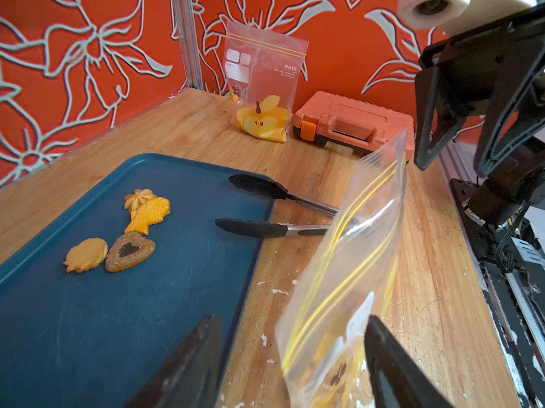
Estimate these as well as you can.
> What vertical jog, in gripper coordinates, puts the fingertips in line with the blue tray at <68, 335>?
Down 0.125 metres.
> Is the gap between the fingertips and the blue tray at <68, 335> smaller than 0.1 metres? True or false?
False.
